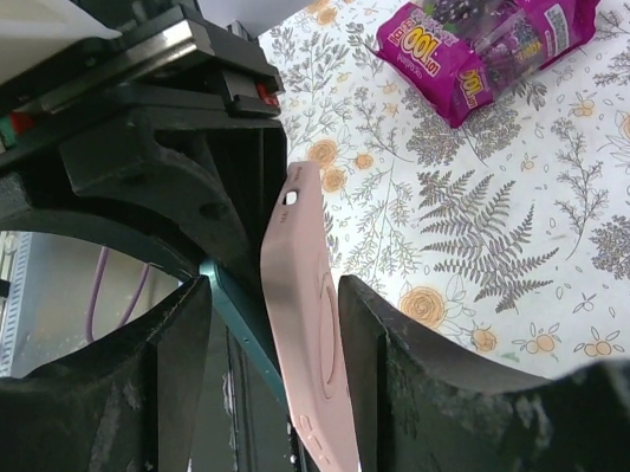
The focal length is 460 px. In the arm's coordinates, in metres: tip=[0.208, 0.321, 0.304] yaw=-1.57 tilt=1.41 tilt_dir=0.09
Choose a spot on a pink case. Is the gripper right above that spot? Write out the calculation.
Pink case: pixel (297, 278)
Going straight down, the gripper lands at: (271, 287)
Error right in the image: about 0.006 m
Error up in the image: about 0.005 m
Image right, in the arm's axes = (cos(yaw), sin(yaw)) = (cos(-1.57), sin(-1.57)) = (0.001, -1.000)
Image up, in the arm's axes = (-sin(yaw), cos(yaw)) = (1.000, 0.001)
Move = error right * image right + error up * image up = 0.006 * (0.001, -1.000) + 0.005 * (1.000, 0.001) = (0.005, -0.006) m
Goal = tip + move = (0.208, 0.321) + (0.005, -0.006) = (0.213, 0.315) m
Length of the move = sqrt(0.005^2 + (-0.006)^2) = 0.008 m
Lined up (within 0.02 m)? 0.008 < 0.02, so yes
